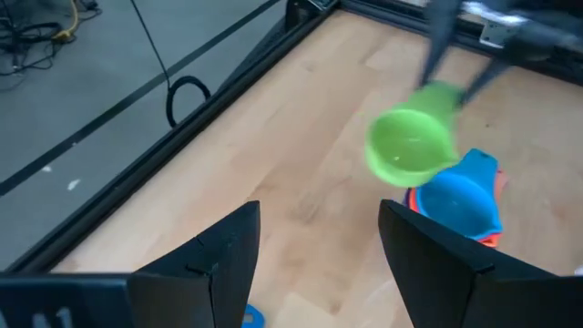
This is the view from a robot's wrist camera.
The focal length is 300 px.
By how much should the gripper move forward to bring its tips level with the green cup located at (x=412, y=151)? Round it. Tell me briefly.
Roughly 6 inches.

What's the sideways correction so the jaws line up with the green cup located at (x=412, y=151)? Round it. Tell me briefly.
Close to 4 inches to the right.

